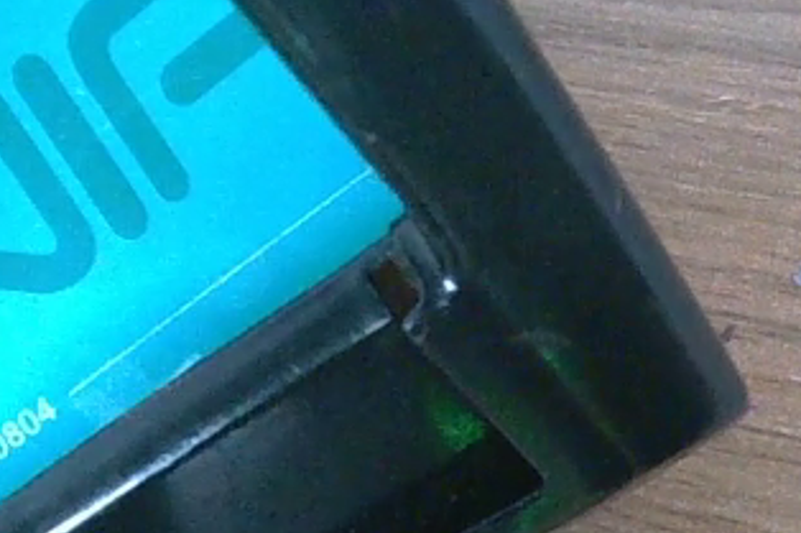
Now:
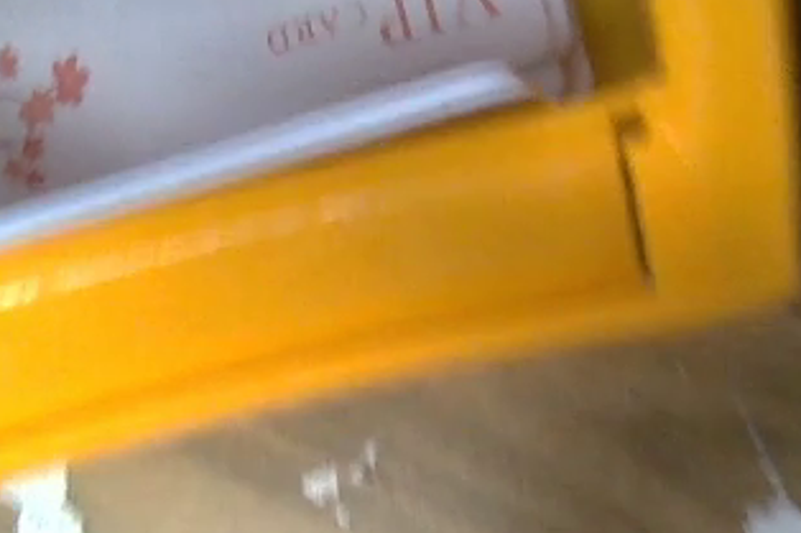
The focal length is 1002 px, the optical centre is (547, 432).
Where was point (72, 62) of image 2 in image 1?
out of view
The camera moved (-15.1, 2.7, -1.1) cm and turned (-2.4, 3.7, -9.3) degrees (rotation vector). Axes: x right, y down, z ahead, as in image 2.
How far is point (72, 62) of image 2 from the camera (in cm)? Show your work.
Match in image 1: out of view, so can't triangulate
Depth ≈ 13.2 cm
